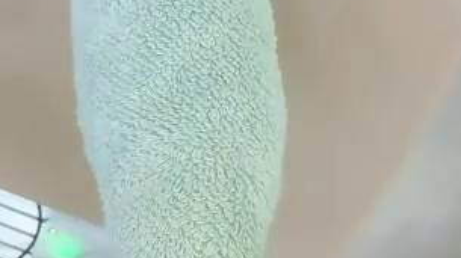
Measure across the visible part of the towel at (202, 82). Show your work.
Actual size ~ 4.9 cm
Opposite edges: (77, 101), (279, 71)
Apparent size = sqrt((279 - 77)**2 + (101 - 71)**2) = 204 px
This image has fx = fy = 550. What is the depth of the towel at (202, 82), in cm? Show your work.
Distance = focal length * actual size / apparent size = 550 * 4.9 / 204 = 13.2 cm
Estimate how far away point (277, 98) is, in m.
0.13
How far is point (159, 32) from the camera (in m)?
0.12
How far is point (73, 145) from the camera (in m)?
0.49
